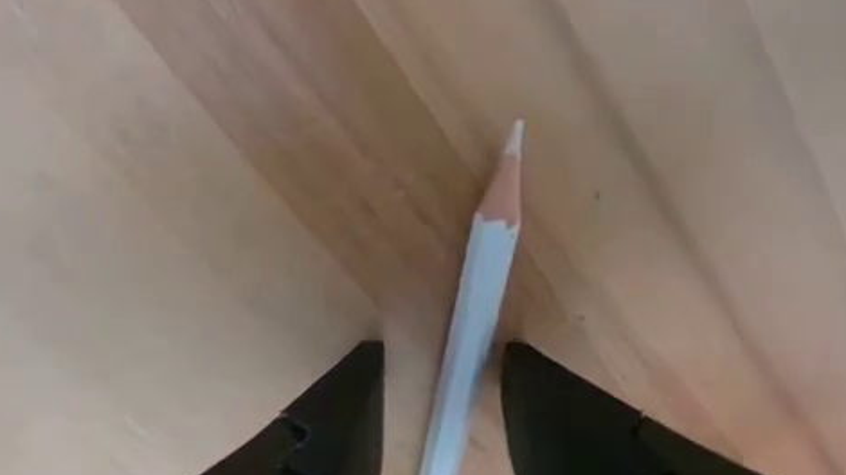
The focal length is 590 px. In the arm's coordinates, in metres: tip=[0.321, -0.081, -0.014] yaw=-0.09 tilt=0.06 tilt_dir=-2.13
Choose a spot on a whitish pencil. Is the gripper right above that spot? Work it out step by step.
Whitish pencil: pixel (470, 299)
Where the gripper would land: (449, 362)
Error right in the image ≈ 0.002 m
Error up in the image ≈ 0.020 m
Image right, in the arm's axes = (cos(yaw), sin(yaw)) = (cos(-0.09), sin(-0.09)) = (0.996, -0.090)
Image up, in the arm's axes = (-sin(yaw), cos(yaw)) = (0.090, 0.996)
Move = error right · image right + error up · image up = 0.002 · (0.996, -0.090) + 0.020 · (0.090, 0.996) = (0.004, 0.020) m
Goal = tip + move = (0.321, -0.081) + (0.004, 0.020) = (0.325, -0.061) m
Length of the move = √(0.004² + 0.020²) = 0.02040 m
Lined up (within 0.02 m)? 0.02040 ≥ 0.02, so no
